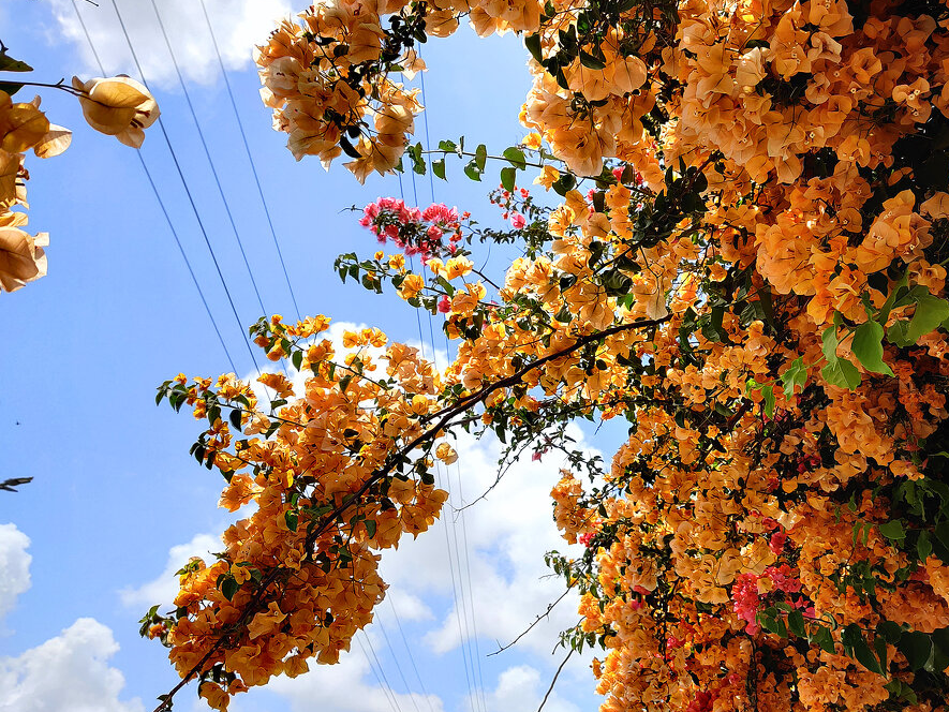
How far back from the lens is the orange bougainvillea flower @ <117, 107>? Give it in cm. In this image, the depth of the orange bougainvillea flower @ <117, 107> is roughly 35.0 cm.
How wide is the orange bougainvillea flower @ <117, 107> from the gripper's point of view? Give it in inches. The orange bougainvillea flower @ <117, 107> measures 1.1 in across.
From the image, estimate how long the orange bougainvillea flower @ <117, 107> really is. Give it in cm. Measured along its longest side, the orange bougainvillea flower @ <117, 107> is about 4.2 cm.
